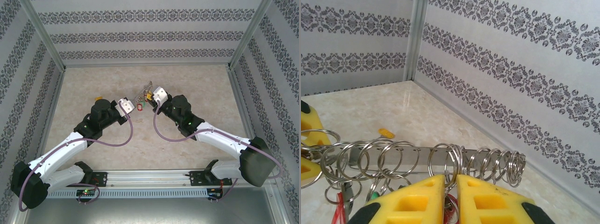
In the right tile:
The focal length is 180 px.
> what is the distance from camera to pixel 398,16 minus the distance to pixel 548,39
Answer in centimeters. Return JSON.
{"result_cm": 21.2}
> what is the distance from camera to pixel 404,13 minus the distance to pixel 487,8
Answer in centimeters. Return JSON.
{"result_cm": 13.9}
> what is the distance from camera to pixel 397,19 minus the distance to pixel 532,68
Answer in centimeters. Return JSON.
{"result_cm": 17.5}
